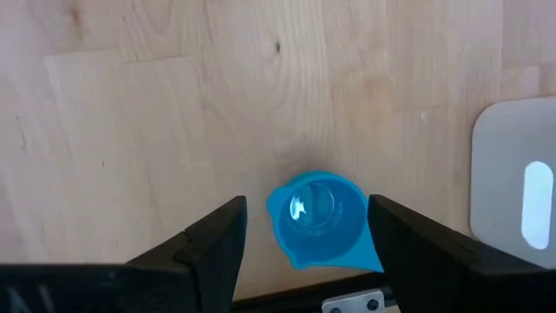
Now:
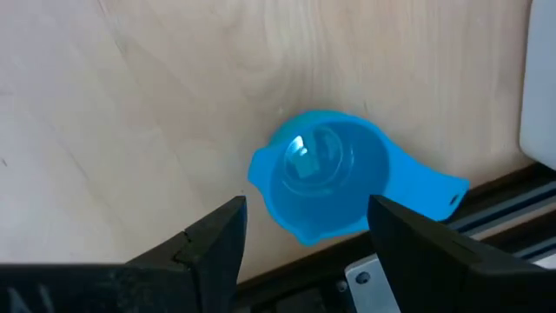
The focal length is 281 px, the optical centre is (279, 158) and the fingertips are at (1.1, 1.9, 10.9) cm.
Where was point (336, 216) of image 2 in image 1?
[323, 251]
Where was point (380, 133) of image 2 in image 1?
[362, 195]
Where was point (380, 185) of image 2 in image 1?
[358, 233]
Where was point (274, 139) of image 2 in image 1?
[289, 183]
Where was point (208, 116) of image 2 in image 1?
[245, 161]
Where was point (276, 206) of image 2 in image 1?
[281, 231]
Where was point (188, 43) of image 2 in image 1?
[245, 112]
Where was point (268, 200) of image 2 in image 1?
[276, 226]
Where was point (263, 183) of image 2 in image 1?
[275, 213]
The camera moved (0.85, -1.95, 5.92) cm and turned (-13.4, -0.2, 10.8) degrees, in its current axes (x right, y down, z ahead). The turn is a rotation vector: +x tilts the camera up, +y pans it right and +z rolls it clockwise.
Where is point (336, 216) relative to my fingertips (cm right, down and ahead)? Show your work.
Match in image 1: (323, 251)
Lens distortion: small
Without the rotation = (323, 251) rotated by (13.4, 0.2, -10.8) degrees = (332, 173)
Shift in y = 173 - 216 = -43 px
Pixels from centre = 173 - 158 = 15 px
Depth = (focal length * move down - pixels from centre * move ahead) / shift = (281 * (-1.95) - 15 * 5.92) / (-43) = (-547.95 - 88.8) / (-43) = -636.75 / (-43) = 14.8 cm
Right of the camera = (x - centre x) * depth / focal length = (336 - 279) * 14.8 / 281 = 3.0 cm
Down from the camera = (y - centre y) * depth / focal length = (216 - 158) * 14.8 / 281 = 3.1 cm
From the fingertips = (right, down, depth) - fingertips = (3.0, 3.1, 14.8) - (1.1, 1.9, 10.9) = (1.9, 1.2, 3.9) cm
Between the fingers? no
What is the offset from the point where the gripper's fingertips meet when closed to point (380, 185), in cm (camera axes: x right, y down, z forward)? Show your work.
Match in image 1: (358, 233)
Lens distortion: small
Without the rotation = (358, 233) rotated by (13.4, 0.2, -10.8) degrees = (363, 150)
Shift in y = 150 - 185 = -35 px
Pixels from centre = 150 - 158 = -8 px
Depth = (focal length * move down - pixels from centre * move ahead) / shift = (281 * (-1.95) - (-8) * 5.92) / (-35) = (-547.95 - (-47.36)) / (-35) = -500.59 / (-35) = 14.3 cm
Right of the camera = (x - centre x) * depth / focal length = (380 - 279) * 14.3 / 281 = 5.1 cm
Down from the camera = (y - centre y) * depth / focal length = (185 - 158) * 14.3 / 281 = 1.4 cm
From the fingertips = (right, down, depth) - fingertips = (5.1, 1.4, 14.3) - (1.1, 1.9, 10.9) = (4.0, -0.5, 3.4) cm
Between the fingers? no
